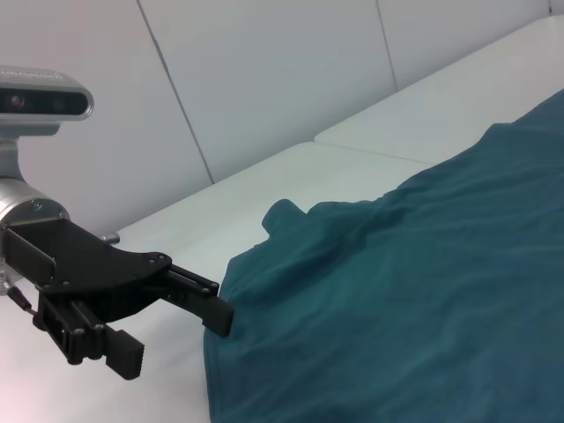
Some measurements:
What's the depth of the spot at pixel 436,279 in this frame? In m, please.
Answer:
0.424
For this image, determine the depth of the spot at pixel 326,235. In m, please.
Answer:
0.523
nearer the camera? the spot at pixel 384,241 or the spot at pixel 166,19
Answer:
spot at pixel 384,241
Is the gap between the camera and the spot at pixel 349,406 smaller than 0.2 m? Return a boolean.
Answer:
False
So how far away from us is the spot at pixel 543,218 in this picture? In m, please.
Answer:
0.457
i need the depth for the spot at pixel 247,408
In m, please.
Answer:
0.363
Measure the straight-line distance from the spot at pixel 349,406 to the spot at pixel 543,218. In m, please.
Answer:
0.244
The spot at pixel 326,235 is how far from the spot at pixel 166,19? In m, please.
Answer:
0.469
